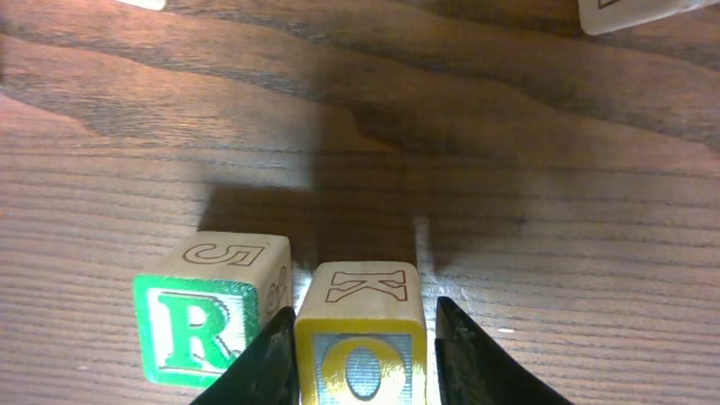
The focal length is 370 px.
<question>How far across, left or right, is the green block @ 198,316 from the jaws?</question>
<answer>left 35 mm</answer>
